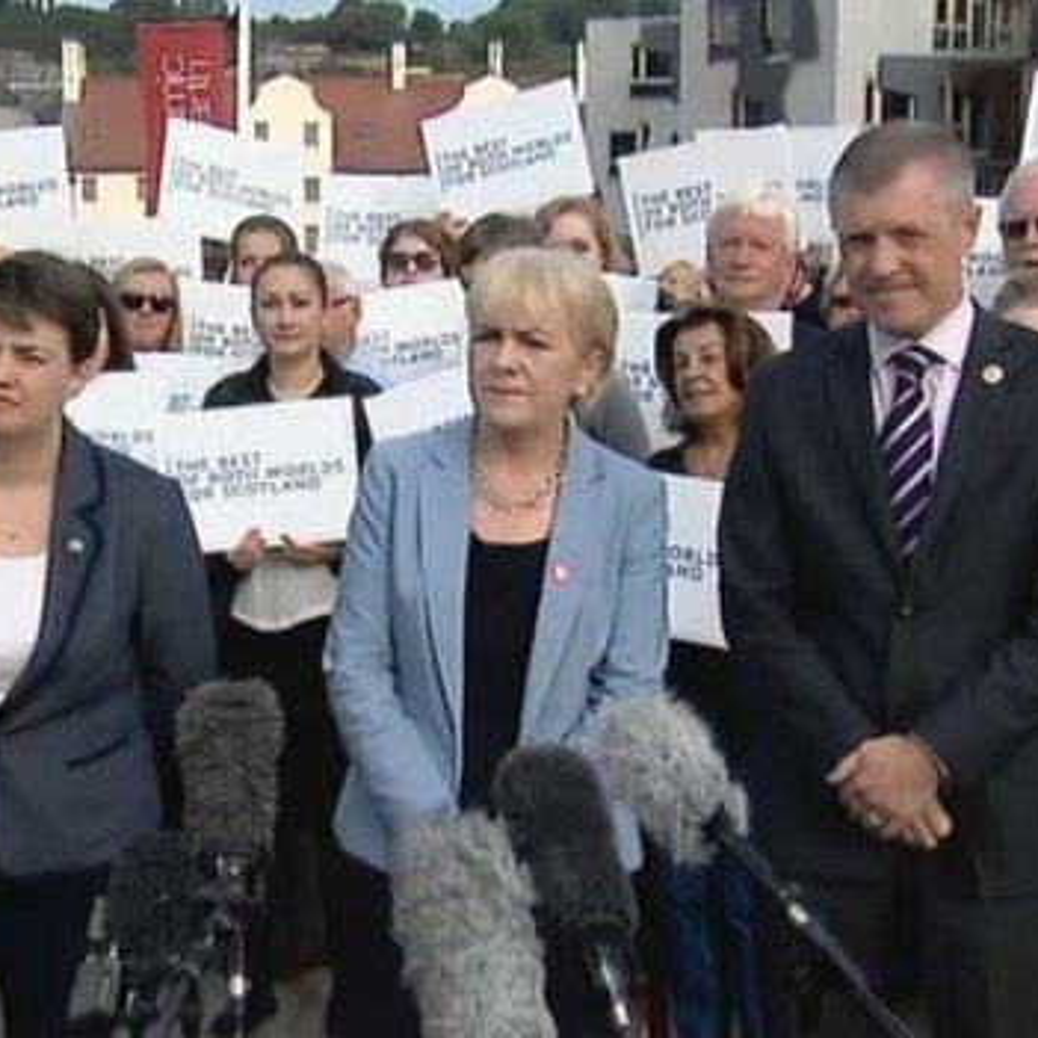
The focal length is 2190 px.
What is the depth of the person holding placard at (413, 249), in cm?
831.2
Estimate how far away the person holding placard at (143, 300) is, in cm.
775.8
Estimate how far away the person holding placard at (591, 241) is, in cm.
787.9
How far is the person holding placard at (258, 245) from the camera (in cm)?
821.9
